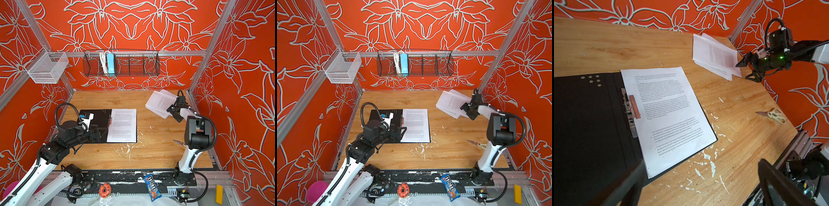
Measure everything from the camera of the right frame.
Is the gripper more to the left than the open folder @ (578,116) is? No.
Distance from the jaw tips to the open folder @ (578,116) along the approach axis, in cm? 16.2 centimeters.
